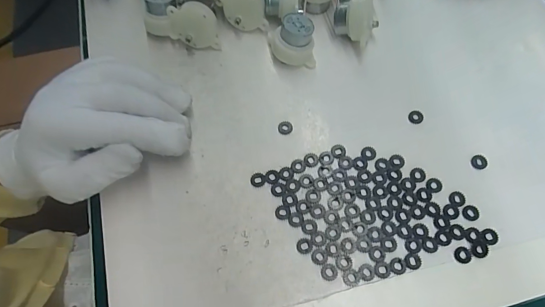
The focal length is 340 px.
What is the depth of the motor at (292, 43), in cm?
26.0
